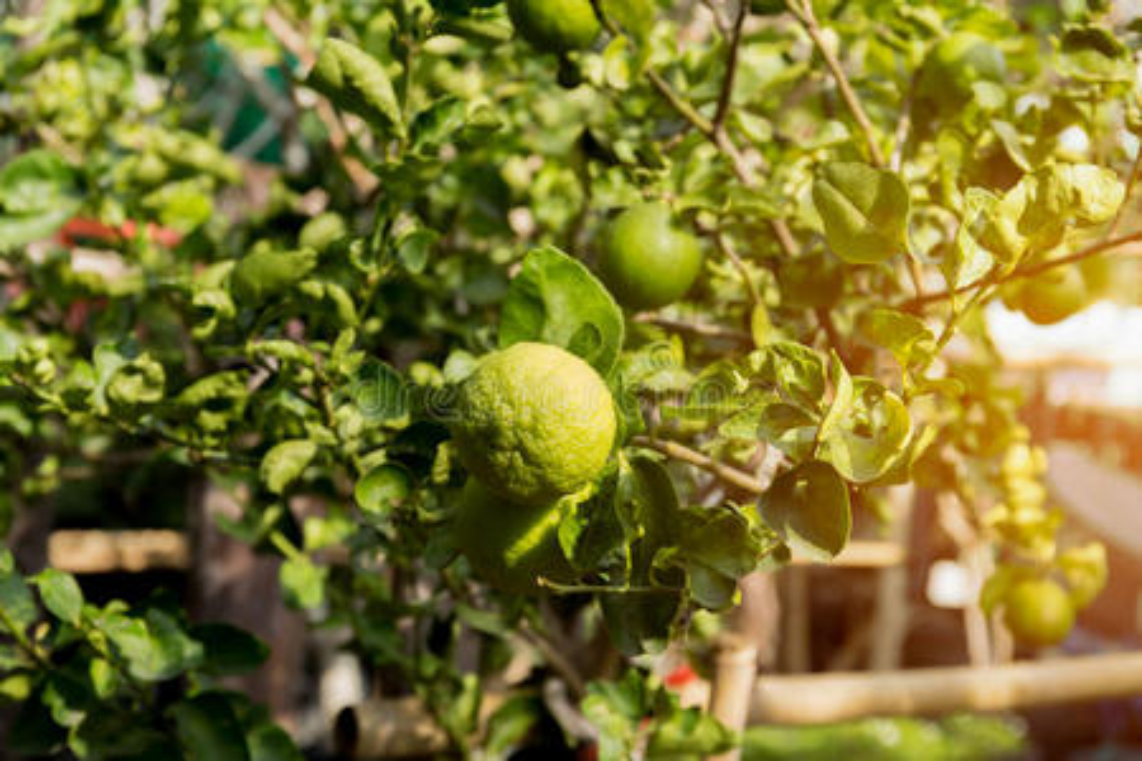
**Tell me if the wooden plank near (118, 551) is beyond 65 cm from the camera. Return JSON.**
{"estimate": true}

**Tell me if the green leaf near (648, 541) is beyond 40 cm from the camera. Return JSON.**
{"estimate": true}

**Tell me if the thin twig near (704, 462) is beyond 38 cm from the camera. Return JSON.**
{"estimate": true}

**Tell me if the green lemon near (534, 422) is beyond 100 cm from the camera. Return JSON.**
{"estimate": false}

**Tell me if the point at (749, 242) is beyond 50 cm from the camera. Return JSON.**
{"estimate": true}

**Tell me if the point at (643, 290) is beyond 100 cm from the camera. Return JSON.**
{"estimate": false}

